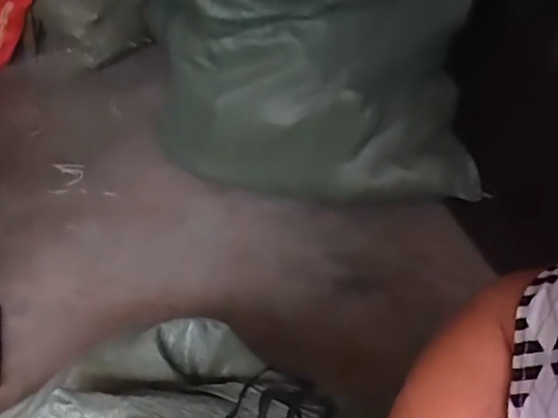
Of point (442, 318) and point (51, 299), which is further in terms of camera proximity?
point (442, 318)

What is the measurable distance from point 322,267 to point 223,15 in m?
0.66

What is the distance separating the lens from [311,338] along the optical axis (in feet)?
4.61

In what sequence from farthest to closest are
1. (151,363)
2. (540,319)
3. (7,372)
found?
(7,372), (151,363), (540,319)

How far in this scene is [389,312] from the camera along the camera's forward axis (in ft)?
4.65

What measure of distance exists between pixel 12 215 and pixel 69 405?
0.99m

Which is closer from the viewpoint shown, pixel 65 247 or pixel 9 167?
pixel 65 247

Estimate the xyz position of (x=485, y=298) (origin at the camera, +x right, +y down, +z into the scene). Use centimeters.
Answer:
(11.9, 5.3, 35.9)

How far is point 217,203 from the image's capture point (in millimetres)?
1598

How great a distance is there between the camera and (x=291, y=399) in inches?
27.71

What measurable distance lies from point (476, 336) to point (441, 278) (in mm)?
1127

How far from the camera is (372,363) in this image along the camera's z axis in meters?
1.41

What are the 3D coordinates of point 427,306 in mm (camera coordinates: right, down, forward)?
(339, 228, 1408)

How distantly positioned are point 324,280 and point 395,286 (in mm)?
163

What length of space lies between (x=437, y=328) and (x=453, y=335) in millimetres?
1102

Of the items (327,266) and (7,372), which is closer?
(7,372)

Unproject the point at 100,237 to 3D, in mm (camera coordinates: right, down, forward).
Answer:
(-431, 70, 1367)

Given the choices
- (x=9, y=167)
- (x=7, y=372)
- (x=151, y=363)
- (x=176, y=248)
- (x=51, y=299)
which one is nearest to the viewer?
(x=151, y=363)

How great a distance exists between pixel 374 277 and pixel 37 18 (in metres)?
1.88

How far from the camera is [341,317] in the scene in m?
1.41

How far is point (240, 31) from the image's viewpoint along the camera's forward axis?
4.931ft

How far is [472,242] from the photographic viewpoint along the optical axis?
1.52m

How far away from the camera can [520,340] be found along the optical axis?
0.32 metres
